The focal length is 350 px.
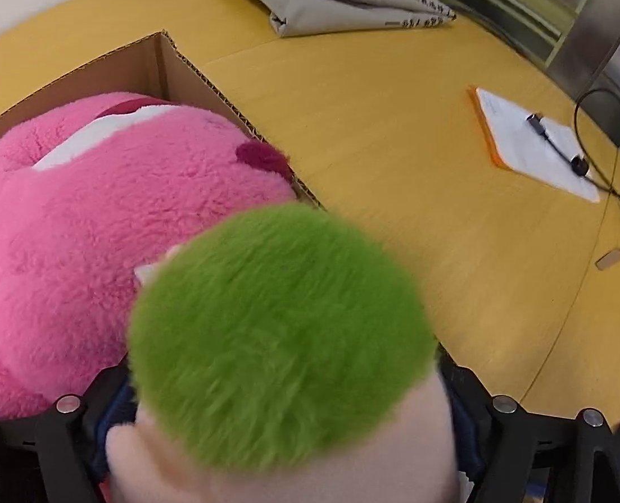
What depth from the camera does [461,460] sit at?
0.215 feet

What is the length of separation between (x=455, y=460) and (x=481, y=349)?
0.154m

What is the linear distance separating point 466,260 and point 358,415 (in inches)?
7.75

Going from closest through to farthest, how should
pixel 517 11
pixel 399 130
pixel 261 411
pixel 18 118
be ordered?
pixel 261 411
pixel 18 118
pixel 399 130
pixel 517 11

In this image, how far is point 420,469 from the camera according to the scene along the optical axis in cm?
6.4

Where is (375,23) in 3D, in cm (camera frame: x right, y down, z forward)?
(8.8, -28.9, 36.3)

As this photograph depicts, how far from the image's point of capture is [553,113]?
0.370 metres

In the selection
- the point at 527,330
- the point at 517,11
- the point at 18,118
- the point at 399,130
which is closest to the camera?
the point at 18,118

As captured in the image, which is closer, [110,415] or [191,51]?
[110,415]

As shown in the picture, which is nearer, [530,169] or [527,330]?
[527,330]

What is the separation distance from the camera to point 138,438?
6.3cm

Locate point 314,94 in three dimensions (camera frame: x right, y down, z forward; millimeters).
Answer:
(5, -141, 287)

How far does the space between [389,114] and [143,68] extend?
211 millimetres

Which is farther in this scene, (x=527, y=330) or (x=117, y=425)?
(x=527, y=330)

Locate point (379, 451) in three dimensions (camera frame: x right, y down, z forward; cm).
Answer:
(1.5, 4.3, 6.4)

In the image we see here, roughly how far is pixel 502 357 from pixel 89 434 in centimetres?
23.2

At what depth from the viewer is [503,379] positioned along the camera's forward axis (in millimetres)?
193

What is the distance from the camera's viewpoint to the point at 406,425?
0.225 ft

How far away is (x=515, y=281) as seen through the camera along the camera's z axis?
0.229m

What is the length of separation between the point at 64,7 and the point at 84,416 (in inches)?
25.43

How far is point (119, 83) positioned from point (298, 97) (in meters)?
0.156

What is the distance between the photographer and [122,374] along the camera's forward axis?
7.9 centimetres

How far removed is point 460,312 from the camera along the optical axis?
21.1cm
